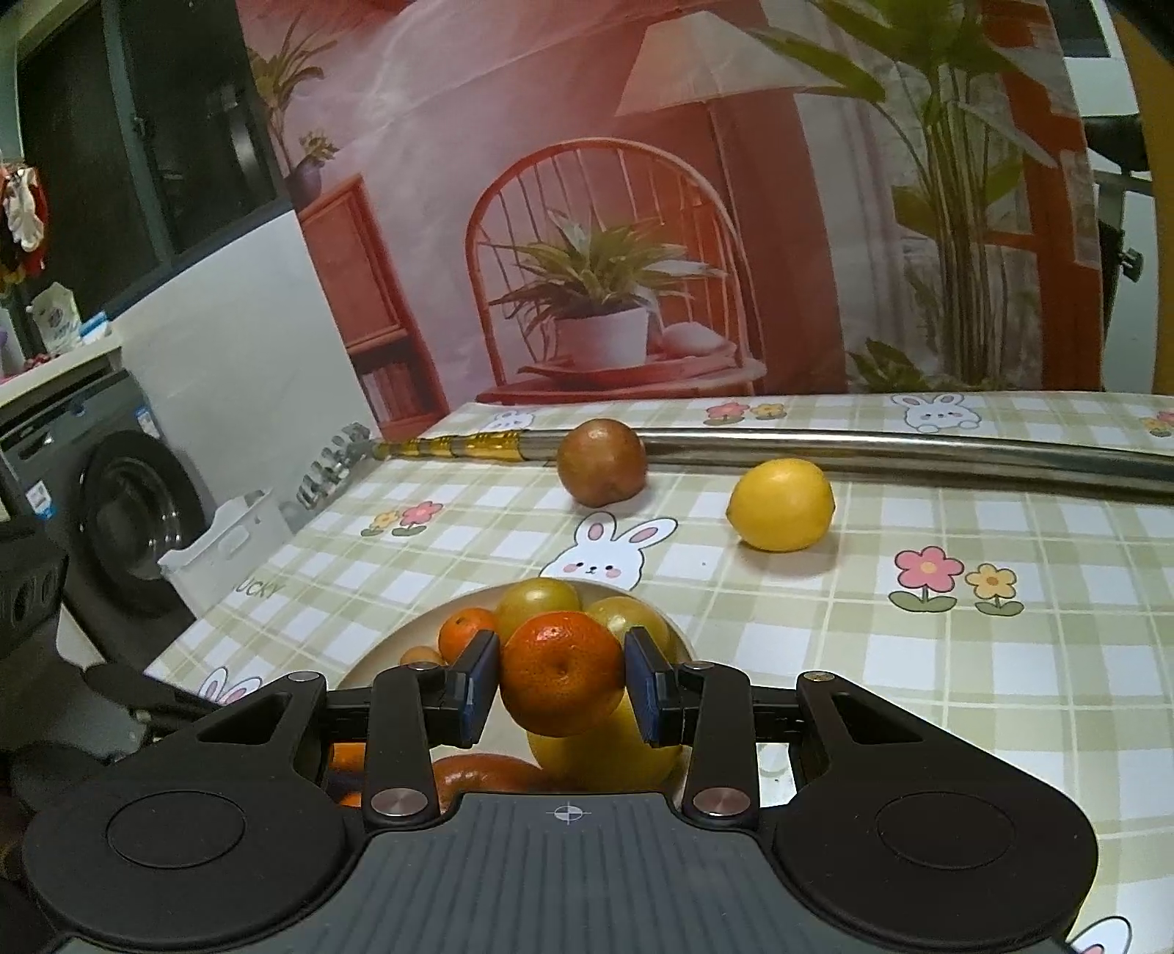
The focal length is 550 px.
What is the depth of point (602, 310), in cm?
73.8
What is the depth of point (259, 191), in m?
1.628
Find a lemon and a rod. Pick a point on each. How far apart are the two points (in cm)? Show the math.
Lemon: at (780, 508), depth ≈ 28.6 cm
Rod: at (874, 455), depth ≈ 33.0 cm
Gap in the image plane ≈ 9.9 cm
Depth gap = 33.0 - 28.6 = 4.4 cm
Distance = √(gap in the image plane² + depth gap²) = √(9.9² + 4.4²) = 10.8 cm
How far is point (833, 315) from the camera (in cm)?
60.6
